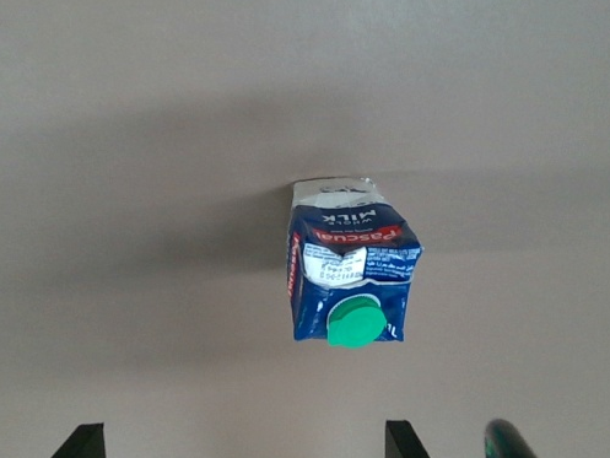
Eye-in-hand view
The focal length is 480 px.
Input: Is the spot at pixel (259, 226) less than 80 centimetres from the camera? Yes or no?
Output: yes
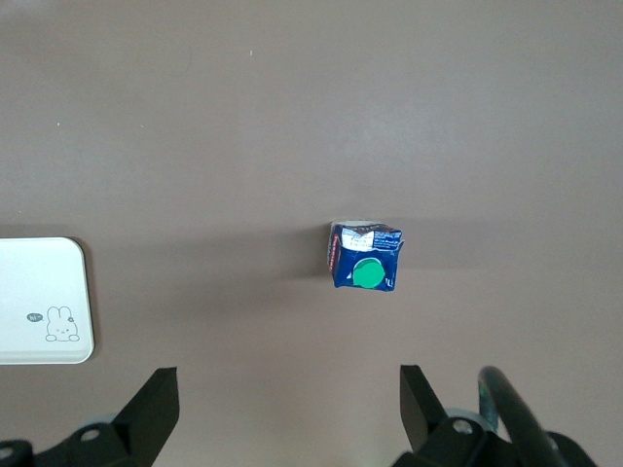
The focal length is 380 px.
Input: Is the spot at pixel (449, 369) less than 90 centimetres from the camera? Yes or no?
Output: yes
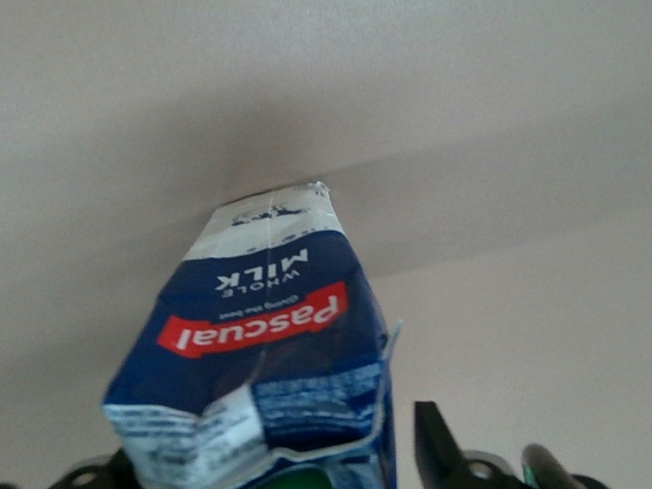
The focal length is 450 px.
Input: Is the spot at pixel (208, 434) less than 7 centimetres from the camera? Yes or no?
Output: no
